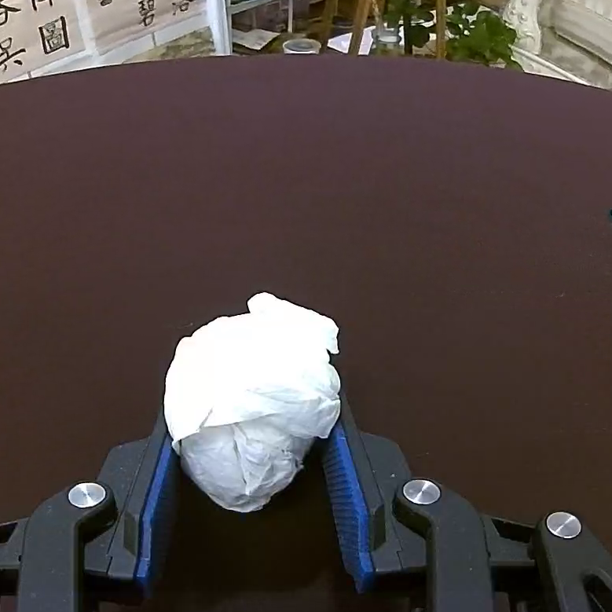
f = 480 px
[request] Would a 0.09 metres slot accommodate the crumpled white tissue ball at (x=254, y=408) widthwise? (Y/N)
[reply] Y
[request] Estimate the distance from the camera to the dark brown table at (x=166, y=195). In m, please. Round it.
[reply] 0.18 metres, roughly.
